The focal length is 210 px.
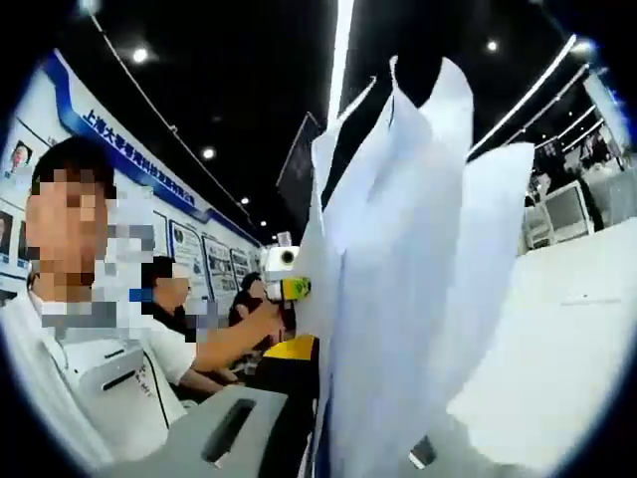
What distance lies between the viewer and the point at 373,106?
92.07 inches

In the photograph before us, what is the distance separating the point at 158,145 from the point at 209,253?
1.59 metres

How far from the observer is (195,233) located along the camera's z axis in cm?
233.2

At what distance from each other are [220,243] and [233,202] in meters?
1.11

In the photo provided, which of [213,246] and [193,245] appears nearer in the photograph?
[193,245]

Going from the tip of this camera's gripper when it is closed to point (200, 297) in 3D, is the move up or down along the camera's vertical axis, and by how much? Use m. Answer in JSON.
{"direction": "down", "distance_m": 0.551}

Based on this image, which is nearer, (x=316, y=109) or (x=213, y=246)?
(x=316, y=109)

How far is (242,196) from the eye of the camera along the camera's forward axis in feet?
12.32

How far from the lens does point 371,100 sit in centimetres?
222.9

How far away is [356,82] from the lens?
1.92 meters

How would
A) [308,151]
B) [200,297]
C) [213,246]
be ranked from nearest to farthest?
[308,151], [200,297], [213,246]

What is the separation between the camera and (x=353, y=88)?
200.9cm

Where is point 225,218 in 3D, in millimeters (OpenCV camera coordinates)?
(-1758, -446, 3658)

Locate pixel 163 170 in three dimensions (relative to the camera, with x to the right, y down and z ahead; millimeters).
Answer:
(-1713, -790, 1750)

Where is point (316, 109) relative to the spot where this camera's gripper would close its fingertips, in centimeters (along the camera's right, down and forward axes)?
(-4.8, -173.2, 213.1)

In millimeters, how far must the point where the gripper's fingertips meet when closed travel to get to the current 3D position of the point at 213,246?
3106

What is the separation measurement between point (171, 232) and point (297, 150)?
1.65 meters

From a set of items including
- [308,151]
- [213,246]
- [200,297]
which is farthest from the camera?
[213,246]

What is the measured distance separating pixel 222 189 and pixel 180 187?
1249mm

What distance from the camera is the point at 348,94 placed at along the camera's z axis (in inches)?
82.59

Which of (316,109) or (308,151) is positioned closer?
(308,151)

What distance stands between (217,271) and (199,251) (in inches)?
19.18

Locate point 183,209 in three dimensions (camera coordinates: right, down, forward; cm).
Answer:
(-163.5, -39.5, 213.6)

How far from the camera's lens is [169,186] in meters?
1.82

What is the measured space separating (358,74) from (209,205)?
112.34 inches

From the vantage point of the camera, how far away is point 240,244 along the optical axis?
4.27m
